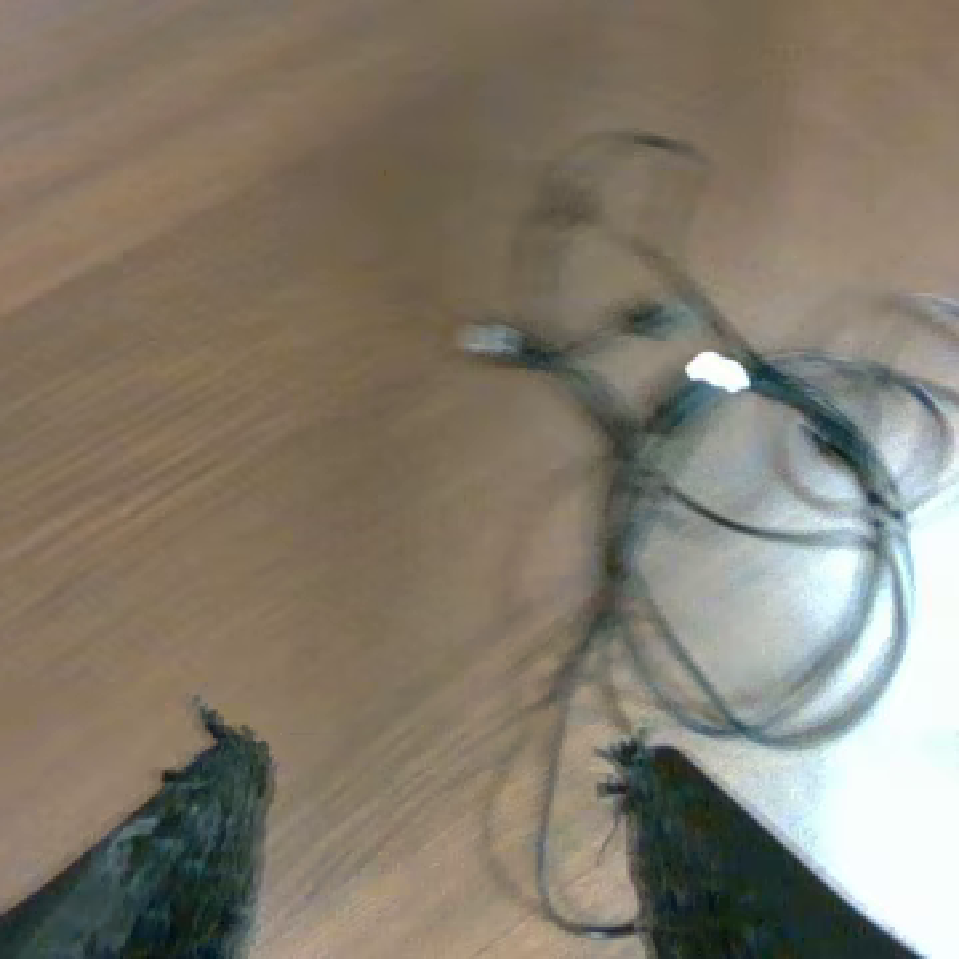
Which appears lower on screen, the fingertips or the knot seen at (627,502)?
the fingertips
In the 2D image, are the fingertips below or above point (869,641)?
below
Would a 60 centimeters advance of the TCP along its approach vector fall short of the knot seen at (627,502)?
no
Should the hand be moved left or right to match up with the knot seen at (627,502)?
right
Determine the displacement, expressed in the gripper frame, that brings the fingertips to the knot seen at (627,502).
right by 7.4 centimeters, down by 11.2 centimeters, forward by 28.3 centimeters
